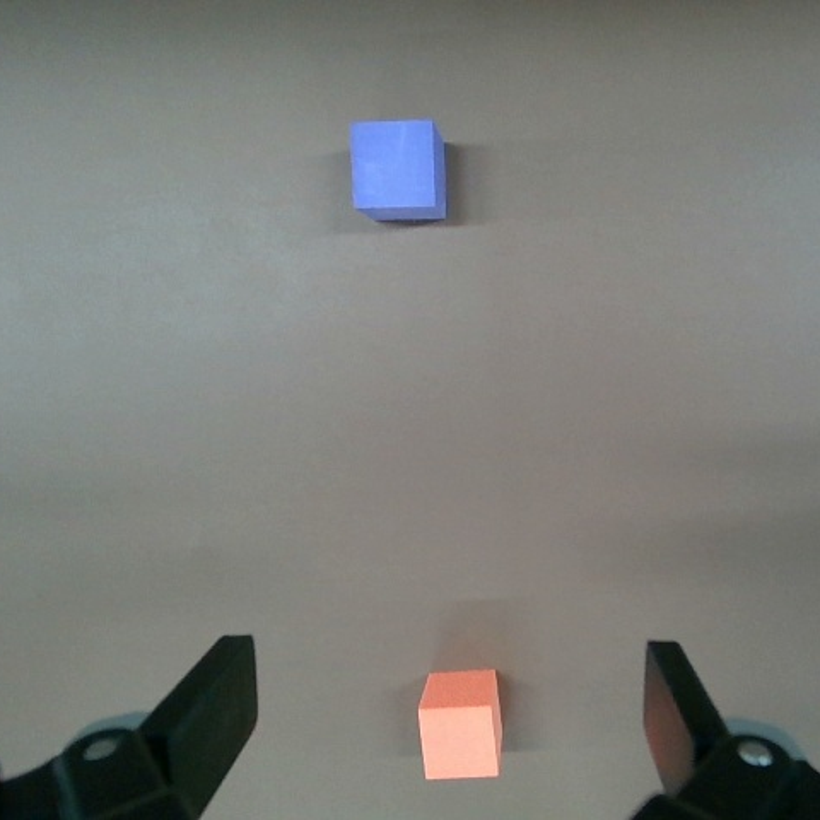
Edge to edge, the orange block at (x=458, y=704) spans 65 mm.
